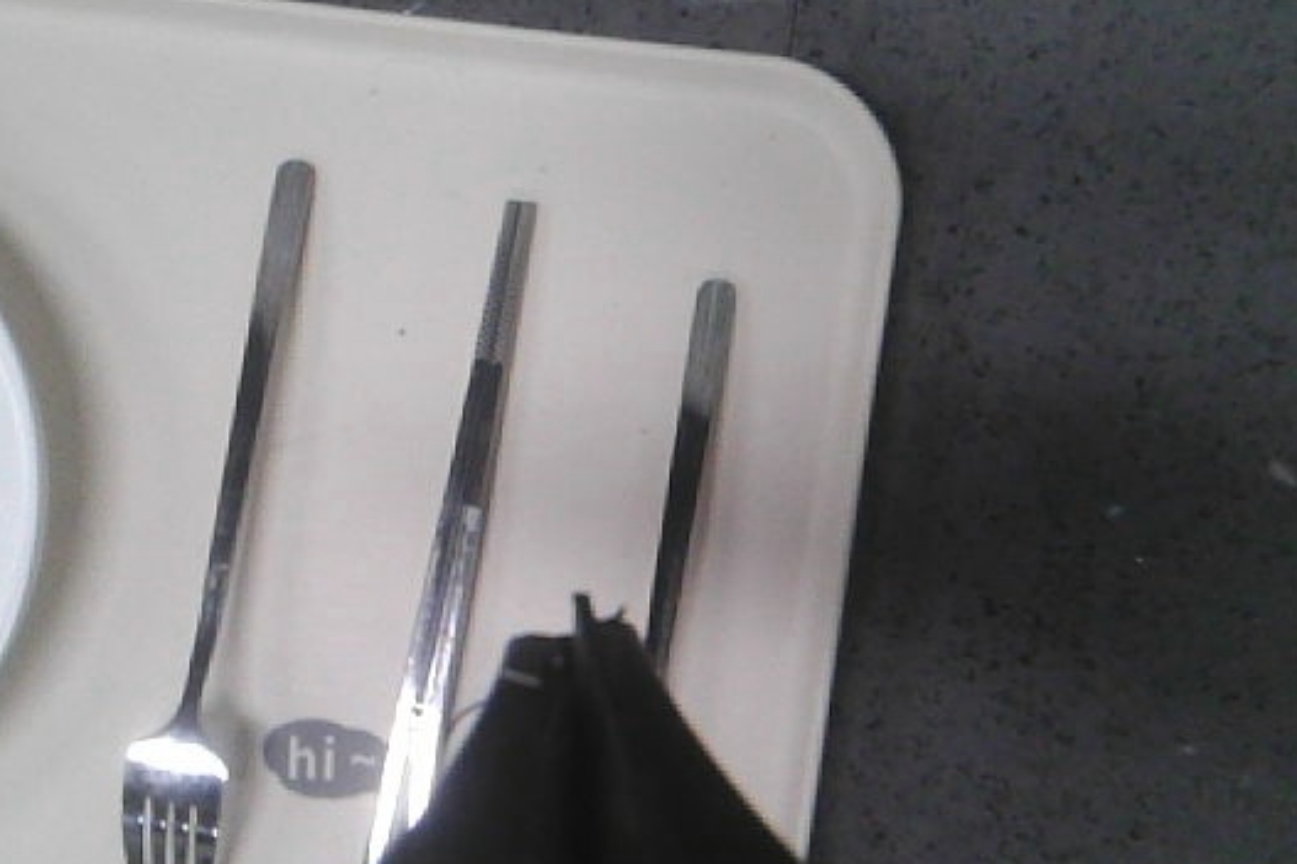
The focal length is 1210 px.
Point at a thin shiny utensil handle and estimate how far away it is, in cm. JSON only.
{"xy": [294, 185], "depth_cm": 30.2}
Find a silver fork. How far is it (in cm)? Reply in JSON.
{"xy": [173, 779], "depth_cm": 28.3}
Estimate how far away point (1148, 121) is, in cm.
28.8
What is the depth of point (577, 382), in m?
0.294
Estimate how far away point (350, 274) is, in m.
0.301
